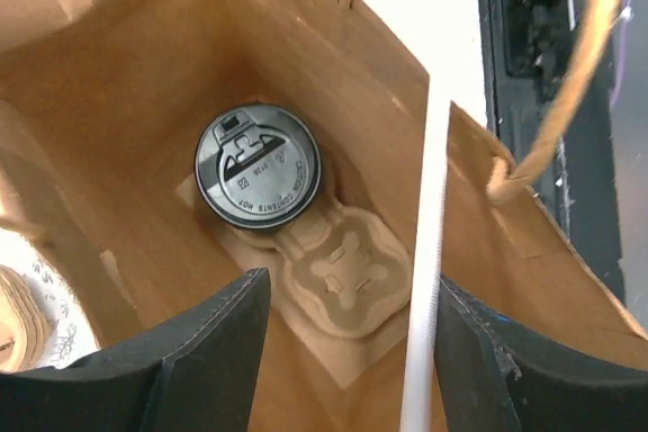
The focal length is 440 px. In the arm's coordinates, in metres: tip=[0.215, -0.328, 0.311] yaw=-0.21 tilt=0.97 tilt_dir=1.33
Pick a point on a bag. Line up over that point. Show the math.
Bag: pixel (126, 52)
Where the gripper would land: (339, 272)
Offset right in the image ≈ -0.110 m
Offset up in the image ≈ 0.110 m
Image right, in the arm's axes = (cos(yaw), sin(yaw)) = (cos(-0.21), sin(-0.21)) = (0.978, -0.208)
Image up, in the arm's axes = (-sin(yaw), cos(yaw)) = (0.208, 0.978)
Move = offset right · image right + offset up · image up = -0.110 · (0.978, -0.208) + 0.110 · (0.208, 0.978) = (-0.085, 0.130) m
New position = tip + move = (0.215, -0.328) + (-0.085, 0.130) = (0.130, -0.198) m
Distance to move = √((-0.085)² + 0.130²) = 0.155 m
Lined up before moving (within 0.02 m)? 0.155 ≥ 0.02, so no
